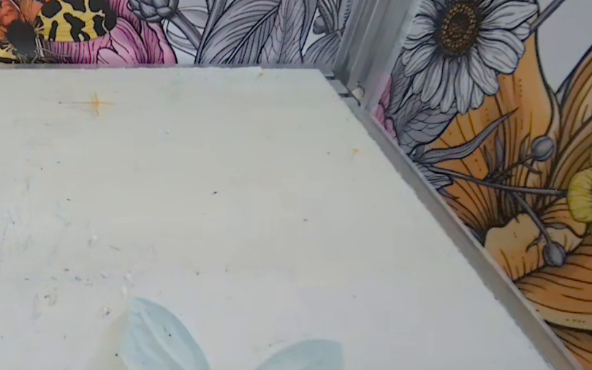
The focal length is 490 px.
closest between the surface at column 476, row 289 and the surface at column 309, row 110: The surface at column 476, row 289
the surface at column 309, row 255-to-surface at column 441, row 69 depth gap: 17.3 centimetres
the surface at column 525, row 47 range from camera: 40.1 centimetres
depth offset the surface at column 514, row 46 relative to the surface at column 5, row 267: 18.8 centimetres
d(the surface at column 525, row 47, the surface at column 309, row 110): 14.2 centimetres
spatial distance the surface at column 5, row 267 to the surface at column 441, row 69: 37.6 centimetres
Distance (the surface at column 476, row 289, the surface at column 514, row 46): 17.9 centimetres
